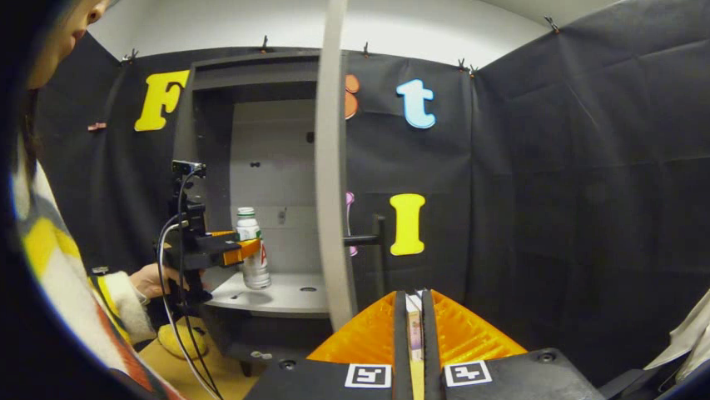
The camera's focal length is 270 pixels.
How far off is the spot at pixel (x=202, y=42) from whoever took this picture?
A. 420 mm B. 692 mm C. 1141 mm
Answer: C.
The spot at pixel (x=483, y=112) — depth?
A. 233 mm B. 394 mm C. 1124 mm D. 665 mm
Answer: C.
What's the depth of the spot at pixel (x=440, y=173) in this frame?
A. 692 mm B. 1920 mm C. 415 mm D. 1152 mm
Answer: D.
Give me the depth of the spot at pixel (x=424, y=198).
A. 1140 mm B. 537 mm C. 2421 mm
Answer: A.
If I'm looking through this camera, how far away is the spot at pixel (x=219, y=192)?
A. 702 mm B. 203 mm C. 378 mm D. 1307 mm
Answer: A.
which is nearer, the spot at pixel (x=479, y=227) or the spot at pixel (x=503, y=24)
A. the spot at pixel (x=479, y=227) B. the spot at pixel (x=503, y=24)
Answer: A.
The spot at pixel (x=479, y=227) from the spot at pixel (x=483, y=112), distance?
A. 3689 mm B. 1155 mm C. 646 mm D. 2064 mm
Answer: C.
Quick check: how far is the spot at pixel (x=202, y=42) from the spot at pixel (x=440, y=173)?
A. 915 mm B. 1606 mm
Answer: B.
